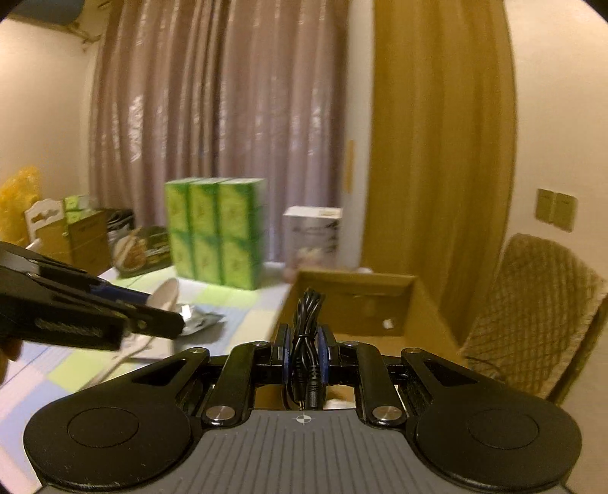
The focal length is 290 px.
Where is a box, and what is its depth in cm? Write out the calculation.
Location: (241, 196)
Opposite edges: (242, 178), (242, 239)
Span in pixels = 239 - 178 = 61 px
Real span ~ 13.7 cm
Depth = focal length * real span / span in pixels = 290 * 13.7 / 61 = 65.1 cm
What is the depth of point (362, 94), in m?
0.875
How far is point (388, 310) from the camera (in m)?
0.491
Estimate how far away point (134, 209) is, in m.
1.632
